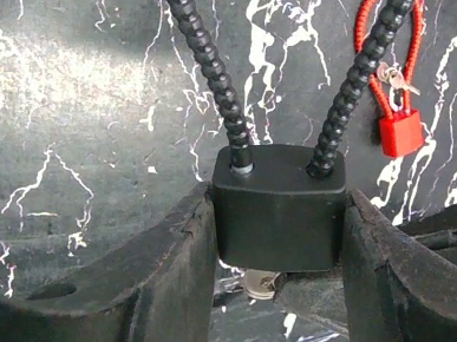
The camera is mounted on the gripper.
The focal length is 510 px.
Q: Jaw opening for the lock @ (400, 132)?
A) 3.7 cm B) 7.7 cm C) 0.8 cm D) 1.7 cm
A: A) 3.7 cm
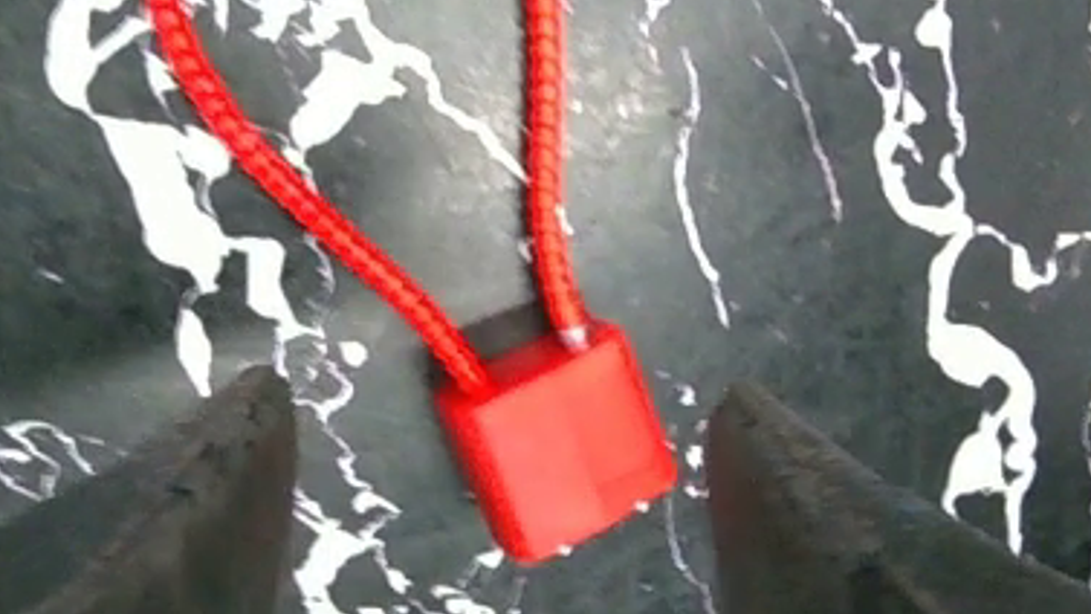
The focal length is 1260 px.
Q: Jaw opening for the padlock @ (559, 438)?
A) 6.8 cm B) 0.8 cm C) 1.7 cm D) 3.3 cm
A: D) 3.3 cm
